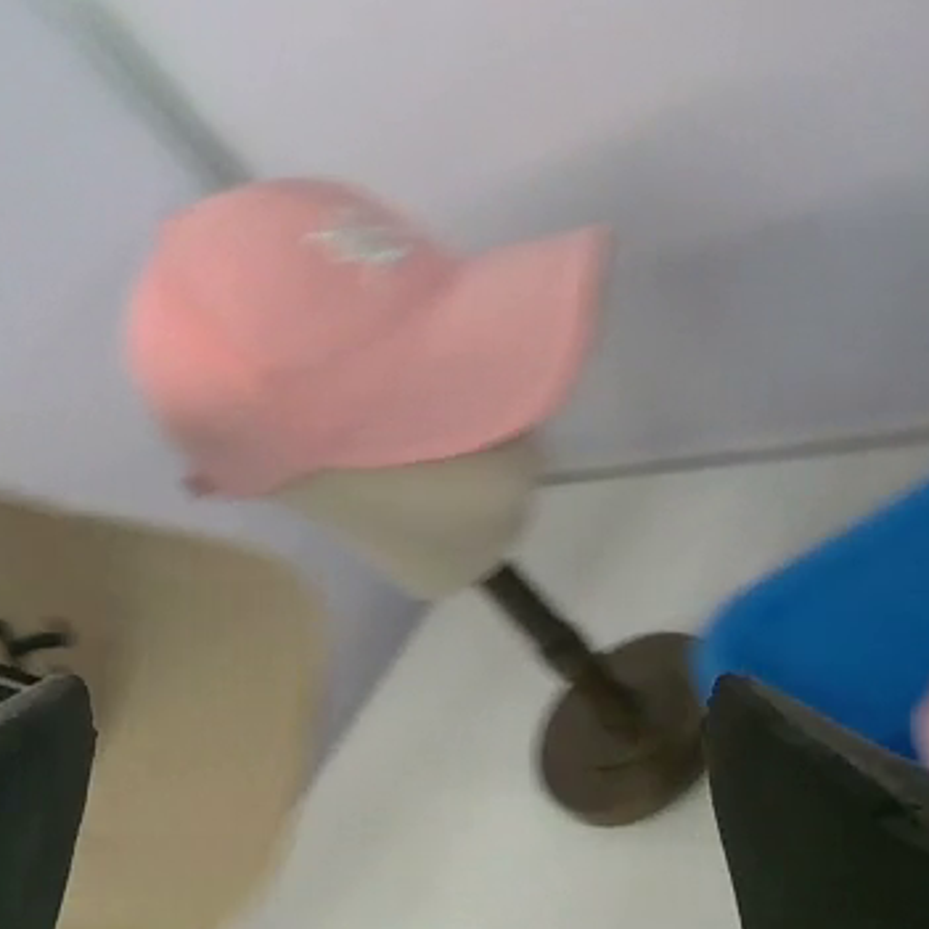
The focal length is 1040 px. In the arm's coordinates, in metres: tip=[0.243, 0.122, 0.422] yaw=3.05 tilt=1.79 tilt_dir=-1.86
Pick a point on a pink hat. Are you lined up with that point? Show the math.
Pink hat: pixel (310, 334)
Going straight down, the gripper lands: below the image
Error right in the image ≈ -0.087 m
Error up in the image ≈ 0.360 m
Image right, in the arm's axes = (cos(yaw), sin(yaw)) = (cos(3.05), sin(3.05)) = (-0.996, 0.091)
Image up, in the arm's axes = (-sin(yaw), cos(yaw)) = (-0.091, -0.996)
Move = error right × image right + error up × image up = -0.087 × (-0.996, 0.091) + 0.360 × (-0.091, -0.996) = (0.054, -0.366) m
New position = tip + move = (0.243, 0.122) + (0.054, -0.366) = (0.297, -0.244) m
Distance to move = √(0.054² + (-0.366)²) = 0.370 m
Lined up (within 0.02 m)? 0.370 ≥ 0.02, so no
